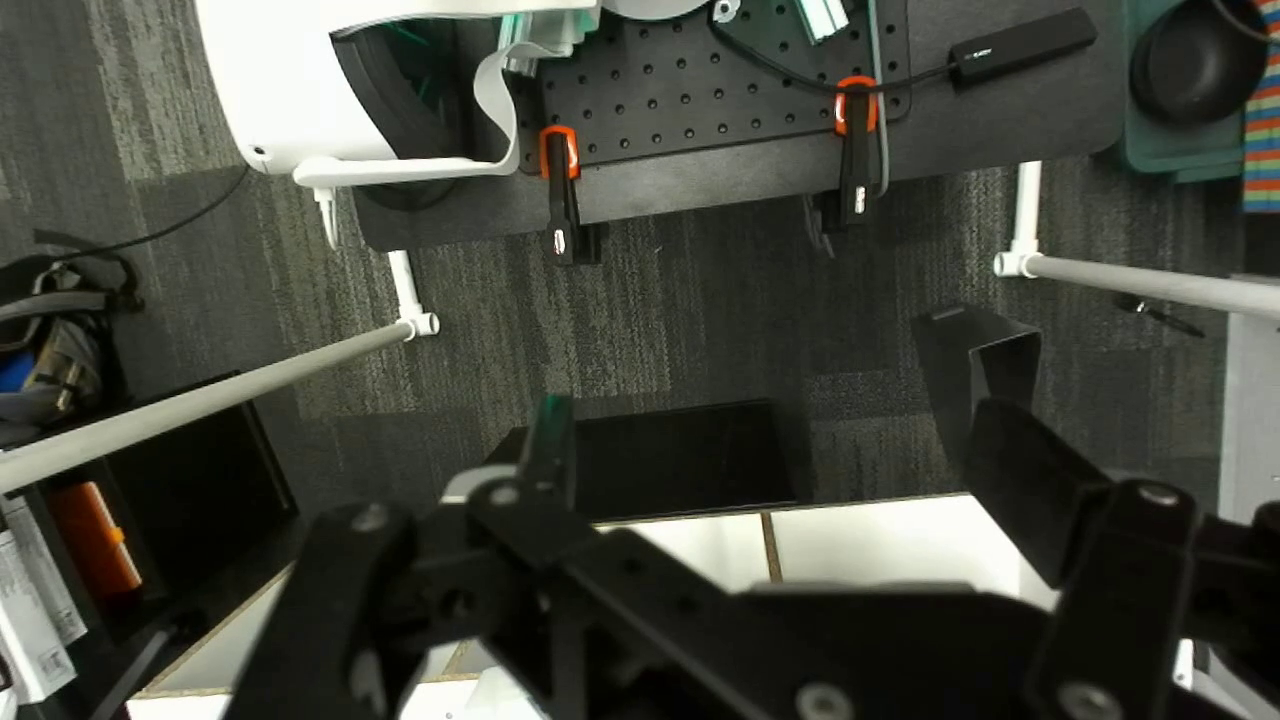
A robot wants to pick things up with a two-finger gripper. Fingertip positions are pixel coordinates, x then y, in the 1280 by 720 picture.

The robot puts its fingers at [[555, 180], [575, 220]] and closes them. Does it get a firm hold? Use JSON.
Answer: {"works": false, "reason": "too_narrow"}

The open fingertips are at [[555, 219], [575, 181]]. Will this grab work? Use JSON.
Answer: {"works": false, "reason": "too_narrow"}

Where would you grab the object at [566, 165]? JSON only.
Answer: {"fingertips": [[544, 205], [586, 196]]}

